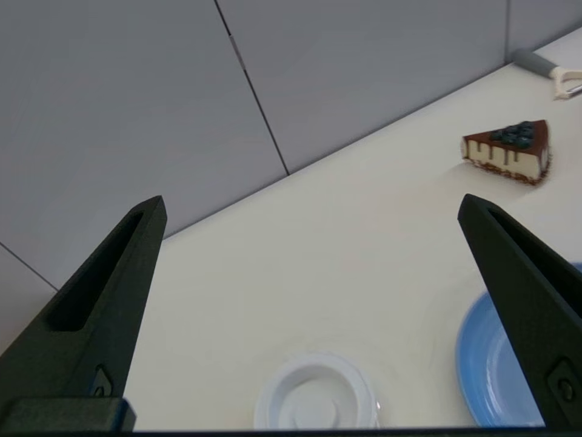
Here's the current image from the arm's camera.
Q1. Estimate the distance from the camera to the spot at pixel (578, 146).
A1. Around 0.468m.

Q2. Quick one: the spot at pixel (121, 343) nearer the lens than the spot at pixel (61, 70)?
A2. Yes.

Q3. What is the distance between the camera and the spot at pixel (124, 263)?
A3. Around 0.087m.

Q4. How distant is the spot at pixel (289, 42) from the spot at pixel (121, 343)?
A4. Around 0.494m.

Q5. How much distance separates the camera from the spot at pixel (258, 302)?
A5. Around 0.461m.

Q6. What's the camera's distance to the spot at pixel (50, 389)?
A6. Around 0.060m.

